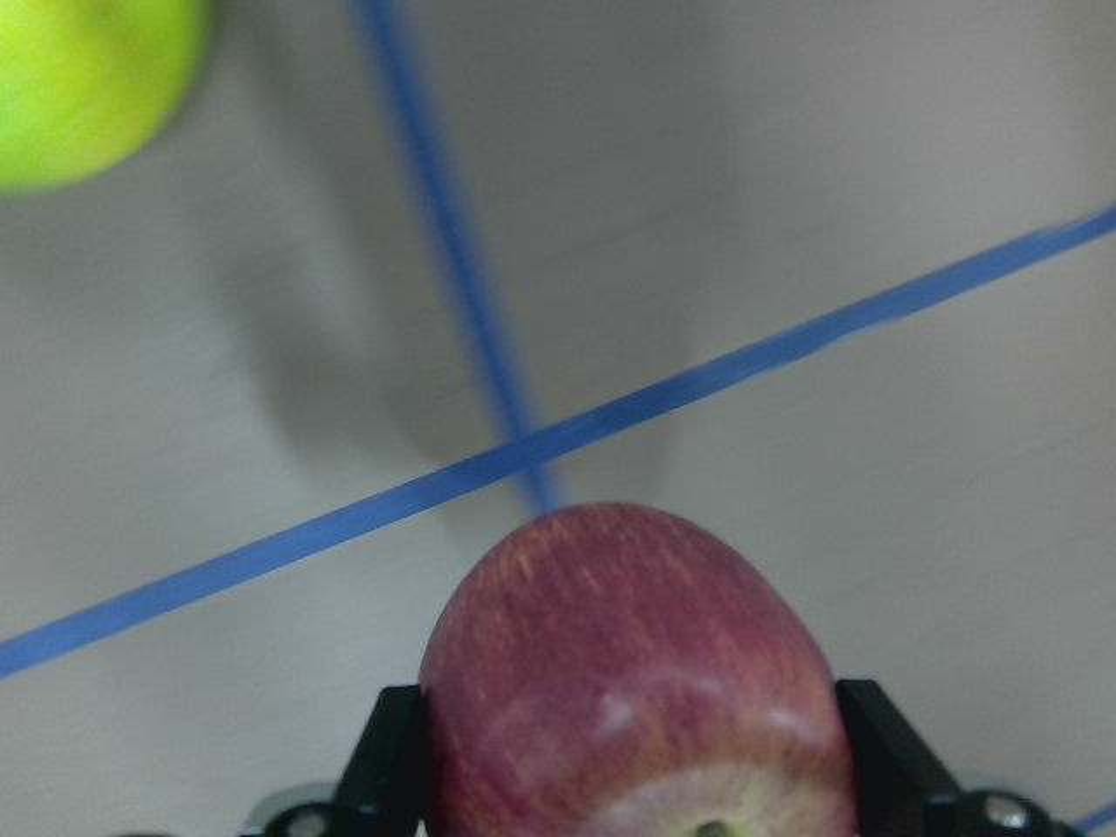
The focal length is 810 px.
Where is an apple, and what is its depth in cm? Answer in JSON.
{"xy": [621, 680], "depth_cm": 12.5}
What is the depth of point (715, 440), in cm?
25.4
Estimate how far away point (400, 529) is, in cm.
24.0
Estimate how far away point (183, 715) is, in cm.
24.1
